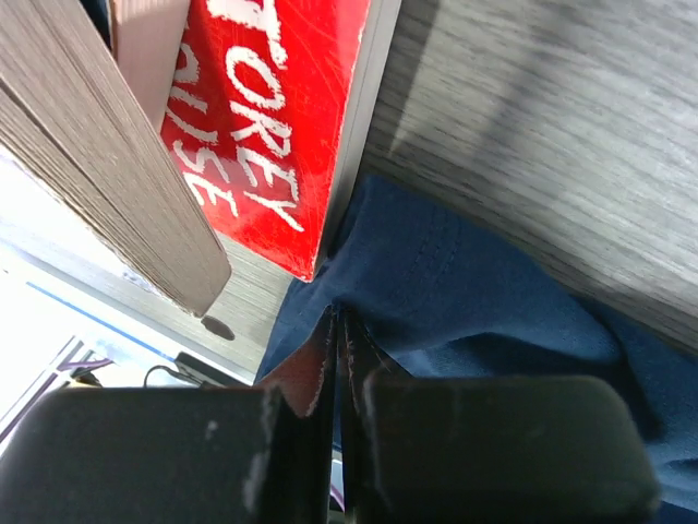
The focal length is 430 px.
Question: am i left of the red book at x=278, y=120
Answer: nope

